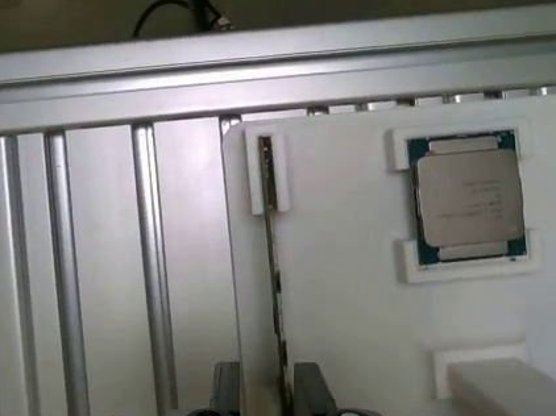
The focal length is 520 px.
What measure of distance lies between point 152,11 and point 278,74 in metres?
0.928

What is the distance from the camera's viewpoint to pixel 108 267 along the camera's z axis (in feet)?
0.740

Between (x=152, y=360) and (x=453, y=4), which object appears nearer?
(x=152, y=360)

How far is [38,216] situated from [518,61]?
0.227m

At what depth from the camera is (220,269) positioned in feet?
0.751

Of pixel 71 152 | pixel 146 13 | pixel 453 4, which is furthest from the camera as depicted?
pixel 453 4

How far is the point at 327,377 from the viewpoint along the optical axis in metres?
0.228

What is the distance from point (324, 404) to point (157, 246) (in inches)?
5.28

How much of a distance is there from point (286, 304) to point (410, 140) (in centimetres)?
8.7

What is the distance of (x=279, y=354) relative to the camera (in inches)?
8.79

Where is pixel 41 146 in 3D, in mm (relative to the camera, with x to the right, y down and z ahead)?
(-106, -27, 222)

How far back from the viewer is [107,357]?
0.225 m

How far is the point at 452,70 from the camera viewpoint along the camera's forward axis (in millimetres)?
239

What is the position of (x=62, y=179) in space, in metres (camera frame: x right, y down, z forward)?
(-0.097, -0.013, 0.225)

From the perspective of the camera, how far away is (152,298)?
23.0cm

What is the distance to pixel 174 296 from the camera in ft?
0.747

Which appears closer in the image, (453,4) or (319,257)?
(319,257)
